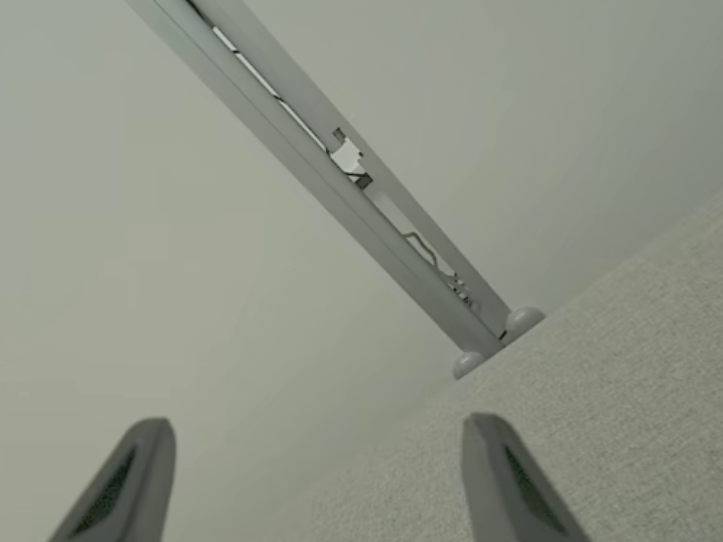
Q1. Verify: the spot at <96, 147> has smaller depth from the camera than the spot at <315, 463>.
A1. yes

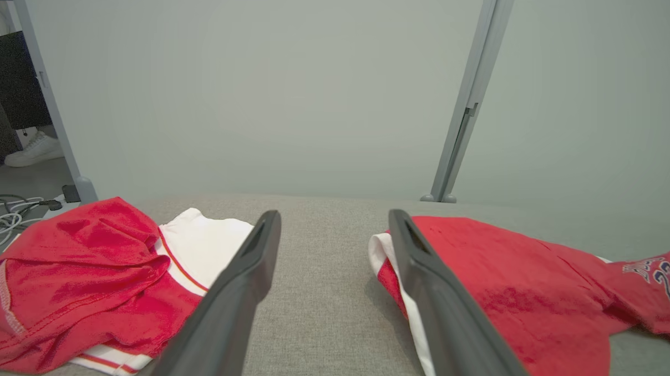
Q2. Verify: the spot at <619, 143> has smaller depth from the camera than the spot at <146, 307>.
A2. no

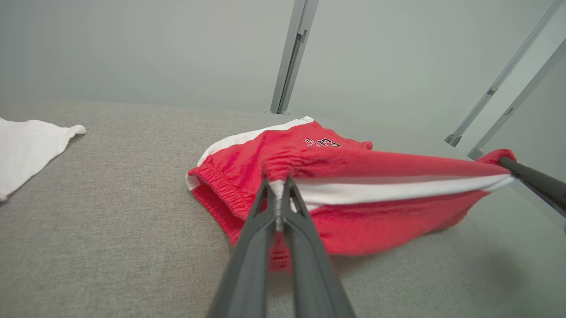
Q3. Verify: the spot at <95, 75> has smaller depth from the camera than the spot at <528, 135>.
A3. yes

